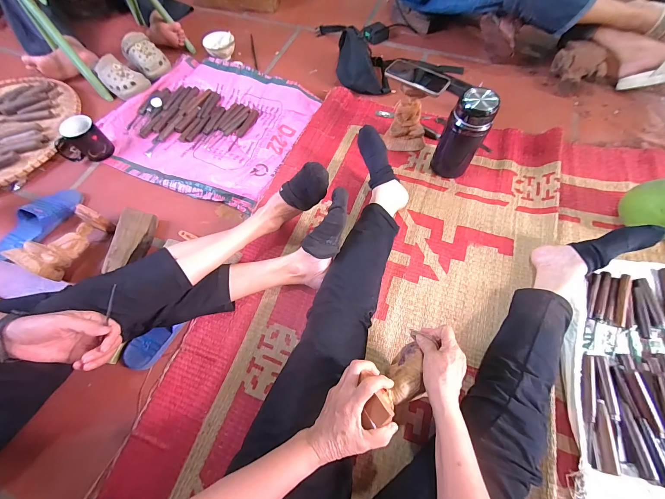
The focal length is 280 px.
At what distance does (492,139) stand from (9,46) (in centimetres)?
185.9

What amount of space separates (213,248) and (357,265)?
0.958 ft

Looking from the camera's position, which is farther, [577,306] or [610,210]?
[610,210]

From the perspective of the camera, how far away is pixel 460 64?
946mm

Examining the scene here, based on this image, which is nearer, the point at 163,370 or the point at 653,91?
the point at 163,370

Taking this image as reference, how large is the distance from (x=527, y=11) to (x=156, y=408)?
4.384 feet

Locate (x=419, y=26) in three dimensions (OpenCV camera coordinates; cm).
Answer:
(31.7, -80.8, 102.2)

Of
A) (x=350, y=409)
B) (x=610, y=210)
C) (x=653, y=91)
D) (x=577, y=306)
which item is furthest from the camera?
(x=653, y=91)

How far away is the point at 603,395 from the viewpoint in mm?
522

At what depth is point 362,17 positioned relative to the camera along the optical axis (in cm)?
112.3

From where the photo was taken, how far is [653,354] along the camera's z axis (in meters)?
0.554

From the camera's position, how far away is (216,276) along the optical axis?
58.2 cm

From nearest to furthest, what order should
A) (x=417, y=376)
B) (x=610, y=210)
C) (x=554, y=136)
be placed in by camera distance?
(x=417, y=376), (x=610, y=210), (x=554, y=136)

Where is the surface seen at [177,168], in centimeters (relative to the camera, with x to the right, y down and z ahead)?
(-43.3, -22.6, 78.7)

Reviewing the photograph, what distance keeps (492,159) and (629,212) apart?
0.320 m

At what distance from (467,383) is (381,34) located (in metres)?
1.162

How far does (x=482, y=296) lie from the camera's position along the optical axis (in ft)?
2.064

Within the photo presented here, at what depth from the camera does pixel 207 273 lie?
567 mm

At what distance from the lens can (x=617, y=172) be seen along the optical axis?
2.454 ft

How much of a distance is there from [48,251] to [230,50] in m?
0.826

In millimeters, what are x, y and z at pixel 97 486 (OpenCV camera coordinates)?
(-399, 402, 479)

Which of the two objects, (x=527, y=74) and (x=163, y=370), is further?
(x=527, y=74)

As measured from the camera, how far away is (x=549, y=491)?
459 millimetres
